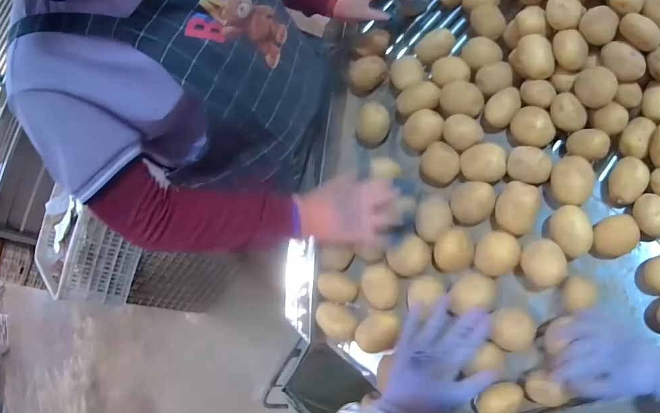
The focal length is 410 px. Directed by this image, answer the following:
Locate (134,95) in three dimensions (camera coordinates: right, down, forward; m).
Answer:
(-0.233, -0.126, 0.429)

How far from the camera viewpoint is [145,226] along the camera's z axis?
1.546ft

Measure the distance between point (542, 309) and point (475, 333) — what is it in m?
0.107

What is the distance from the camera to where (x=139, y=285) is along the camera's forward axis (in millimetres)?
1430

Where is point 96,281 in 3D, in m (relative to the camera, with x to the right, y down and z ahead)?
(-0.794, 0.217, 1.198)

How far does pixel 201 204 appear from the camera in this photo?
51.3 centimetres

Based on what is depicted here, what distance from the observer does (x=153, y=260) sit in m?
1.395

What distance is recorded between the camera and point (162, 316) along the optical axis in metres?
1.939

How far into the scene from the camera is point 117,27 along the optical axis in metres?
0.392

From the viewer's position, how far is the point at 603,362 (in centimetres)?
35.6

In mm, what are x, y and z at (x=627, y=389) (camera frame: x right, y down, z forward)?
(310, 201, 328)

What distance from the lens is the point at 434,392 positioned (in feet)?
1.483

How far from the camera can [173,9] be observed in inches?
16.80
